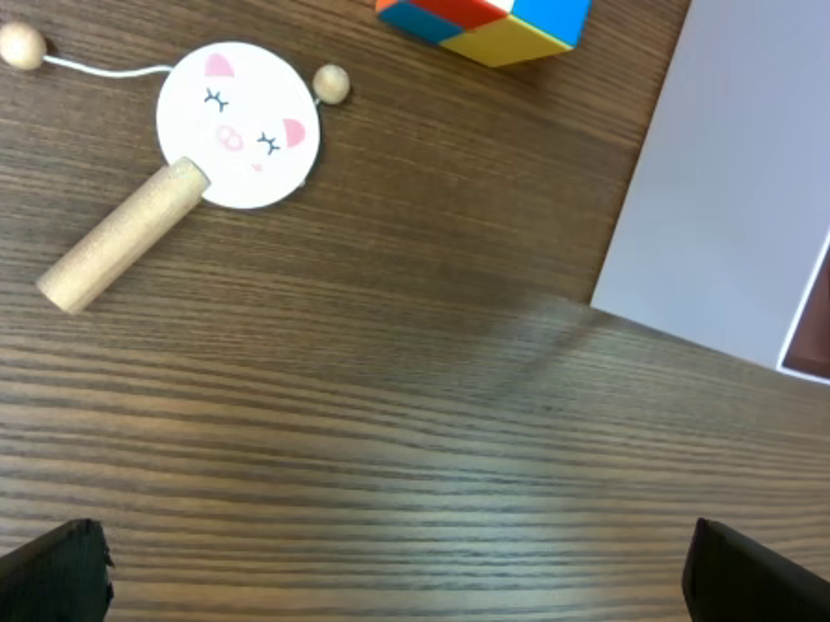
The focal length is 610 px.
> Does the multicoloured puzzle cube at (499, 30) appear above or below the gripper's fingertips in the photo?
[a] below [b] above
[b] above
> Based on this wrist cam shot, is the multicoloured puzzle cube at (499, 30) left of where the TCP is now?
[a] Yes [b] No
[b] No
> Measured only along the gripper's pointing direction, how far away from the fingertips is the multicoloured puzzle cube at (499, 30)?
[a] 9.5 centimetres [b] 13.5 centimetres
[b] 13.5 centimetres
